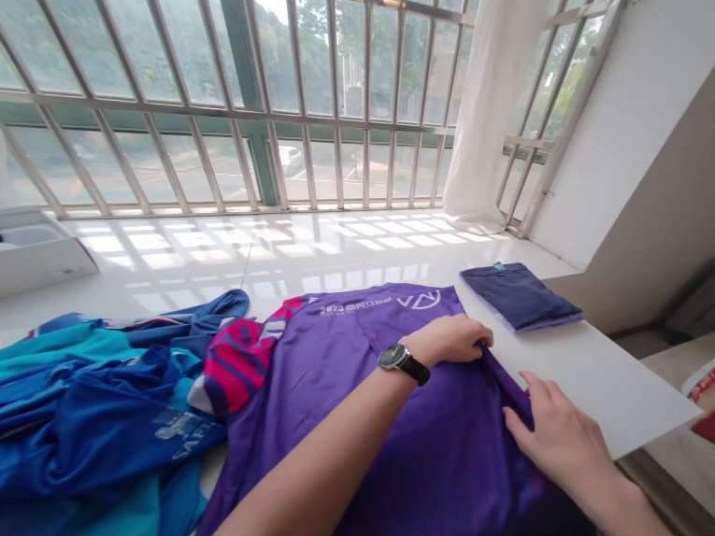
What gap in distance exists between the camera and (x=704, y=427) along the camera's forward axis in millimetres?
495

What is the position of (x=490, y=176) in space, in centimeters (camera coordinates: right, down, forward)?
(48.6, -44.7, 95.5)

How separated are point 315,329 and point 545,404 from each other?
360 mm

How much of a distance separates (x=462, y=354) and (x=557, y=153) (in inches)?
33.02

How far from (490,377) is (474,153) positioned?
932 mm

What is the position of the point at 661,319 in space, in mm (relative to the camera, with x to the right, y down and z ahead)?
(1272, 308, 989)

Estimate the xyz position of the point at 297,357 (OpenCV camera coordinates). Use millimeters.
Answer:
(-80, 171, 485)

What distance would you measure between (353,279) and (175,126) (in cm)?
103.1

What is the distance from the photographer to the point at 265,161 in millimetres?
1099

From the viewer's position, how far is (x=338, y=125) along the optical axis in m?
0.941

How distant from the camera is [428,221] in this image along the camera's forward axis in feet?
3.670

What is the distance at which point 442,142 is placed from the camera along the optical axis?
40.49 inches

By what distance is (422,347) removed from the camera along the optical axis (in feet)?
1.163

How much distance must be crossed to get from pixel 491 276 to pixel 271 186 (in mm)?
954

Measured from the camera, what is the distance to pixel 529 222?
899mm

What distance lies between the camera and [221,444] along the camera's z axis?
0.372 meters

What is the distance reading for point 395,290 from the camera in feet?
2.018

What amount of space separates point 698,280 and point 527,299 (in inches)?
39.58
